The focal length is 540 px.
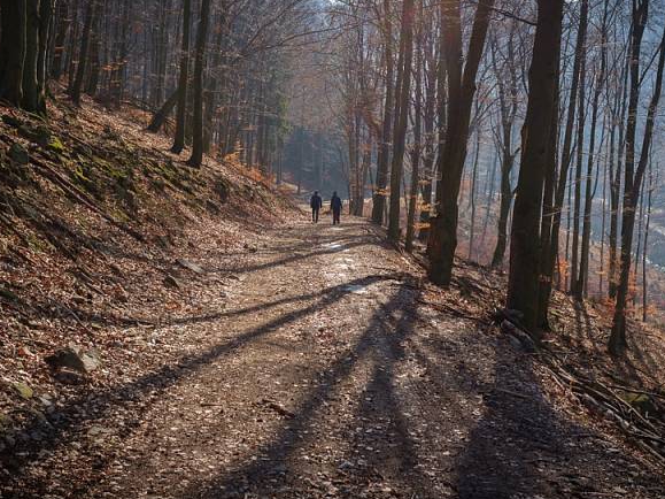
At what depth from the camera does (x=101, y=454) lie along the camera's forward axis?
4.11 m

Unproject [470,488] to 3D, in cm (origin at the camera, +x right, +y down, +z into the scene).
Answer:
(106, 184, 427)

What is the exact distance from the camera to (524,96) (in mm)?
22379

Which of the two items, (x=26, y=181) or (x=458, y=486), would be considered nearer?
(x=458, y=486)

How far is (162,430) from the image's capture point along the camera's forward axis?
469 cm

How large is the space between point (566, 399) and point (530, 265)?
111 inches

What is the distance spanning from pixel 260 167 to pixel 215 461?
35553 millimetres

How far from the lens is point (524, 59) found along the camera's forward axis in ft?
65.7

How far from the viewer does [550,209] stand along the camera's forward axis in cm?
1343

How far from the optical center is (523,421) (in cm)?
579

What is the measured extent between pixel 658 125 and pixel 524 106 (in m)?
9.54

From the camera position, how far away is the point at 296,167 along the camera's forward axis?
76.6 meters

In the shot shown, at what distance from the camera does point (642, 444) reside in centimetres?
576

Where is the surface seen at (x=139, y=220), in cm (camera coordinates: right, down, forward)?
(-427, -65, 1166)

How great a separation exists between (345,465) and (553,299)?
16948mm

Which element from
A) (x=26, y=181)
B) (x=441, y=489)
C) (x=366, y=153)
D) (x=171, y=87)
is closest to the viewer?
(x=441, y=489)

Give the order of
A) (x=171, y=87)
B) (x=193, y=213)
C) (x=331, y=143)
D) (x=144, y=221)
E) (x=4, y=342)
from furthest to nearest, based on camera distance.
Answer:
(x=331, y=143) > (x=171, y=87) > (x=193, y=213) > (x=144, y=221) > (x=4, y=342)

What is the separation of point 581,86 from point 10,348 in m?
20.4

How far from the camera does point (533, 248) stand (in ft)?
29.9

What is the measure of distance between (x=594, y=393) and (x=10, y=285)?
7401mm

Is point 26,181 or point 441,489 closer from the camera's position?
point 441,489

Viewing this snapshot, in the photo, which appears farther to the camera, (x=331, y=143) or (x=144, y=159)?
(x=331, y=143)

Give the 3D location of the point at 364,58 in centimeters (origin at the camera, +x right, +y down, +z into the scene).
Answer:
(187, -1120, 3101)
